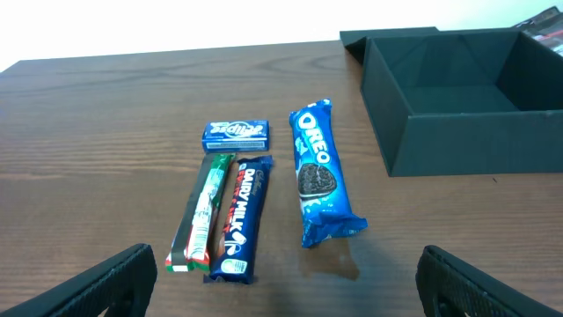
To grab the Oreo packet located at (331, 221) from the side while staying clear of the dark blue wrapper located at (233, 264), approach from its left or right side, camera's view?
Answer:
right
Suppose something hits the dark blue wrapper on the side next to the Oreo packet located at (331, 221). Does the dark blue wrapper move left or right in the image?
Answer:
left
